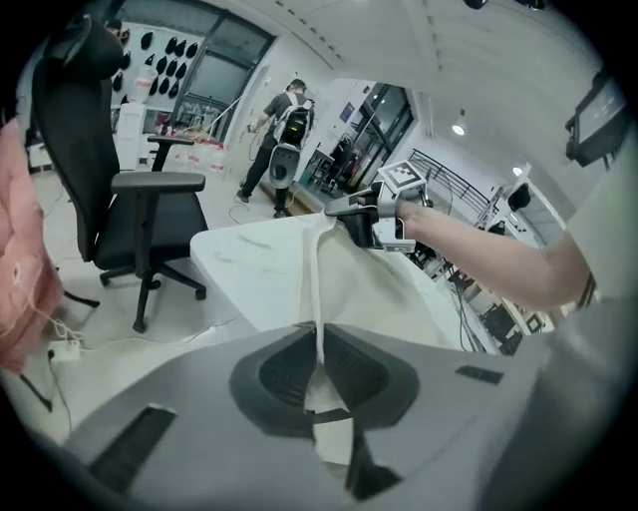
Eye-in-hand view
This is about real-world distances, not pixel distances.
What's the length of the vector from the spot at (380, 194) to the spot at (339, 128)? -> 3.96m
Estimate, in the real 3D scene, the distance from the spot at (288, 288) to the spot at (219, 158). -> 2.46m
checking depth order, the spot at (239, 167) or the spot at (339, 128) nearer the camera? -> the spot at (239, 167)
